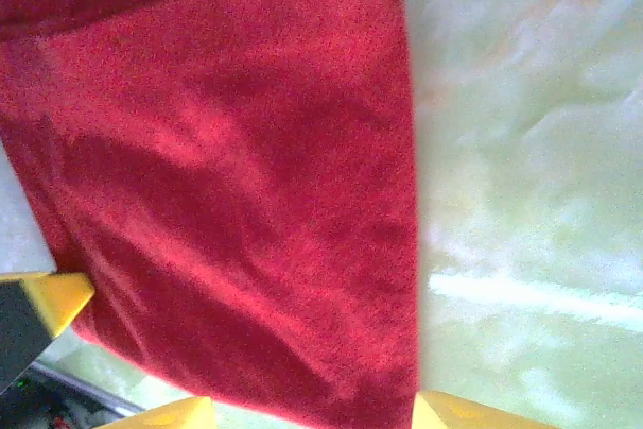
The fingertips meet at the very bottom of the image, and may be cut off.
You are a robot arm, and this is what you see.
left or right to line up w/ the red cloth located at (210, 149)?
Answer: Left.
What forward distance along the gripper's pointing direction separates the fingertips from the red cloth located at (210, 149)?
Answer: 0.110 metres.
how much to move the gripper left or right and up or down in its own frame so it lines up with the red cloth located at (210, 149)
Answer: Left: 0.043 metres and up: 0.038 metres.
